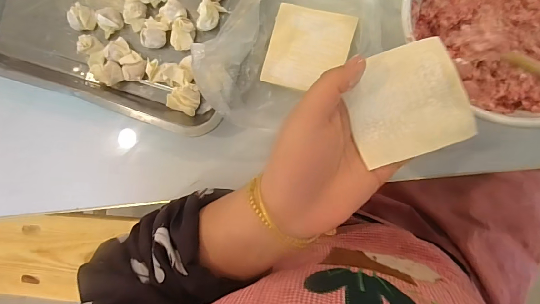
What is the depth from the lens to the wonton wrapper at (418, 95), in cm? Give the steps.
Edge pixels: (349, 121), (462, 82)
True size across the line of sight ≈ 8.5 cm
Apparent size = √((462 − 349)² + (121 − 82)²) = 120 px
Focal length ≈ 340 px
Depth = focal length × true size ÷ apparent size = 340 × 8.5 ÷ 120 = 24.1 cm
